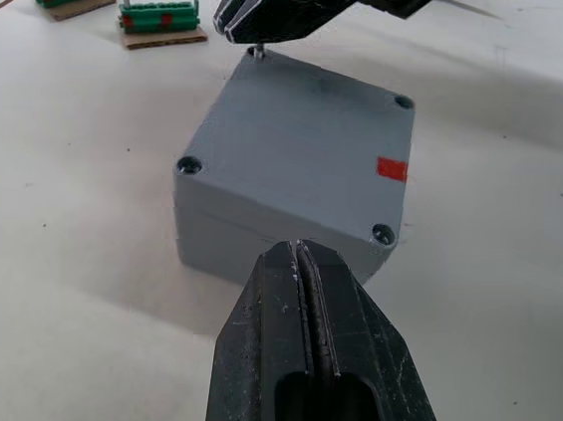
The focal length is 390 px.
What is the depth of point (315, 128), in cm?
13.0
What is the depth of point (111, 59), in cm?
23.1
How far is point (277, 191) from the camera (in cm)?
11.9
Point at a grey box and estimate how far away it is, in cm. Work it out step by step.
Location: (298, 153)
Opposite edges: (190, 145), (400, 215)
Size in the image = √((400 - 190)² + (215 - 145)²) = 221 px
True size ≈ 6.9 cm
Distance = focal length · true size / size in the image = 390 · 6.9 / 221 = 12.2 cm
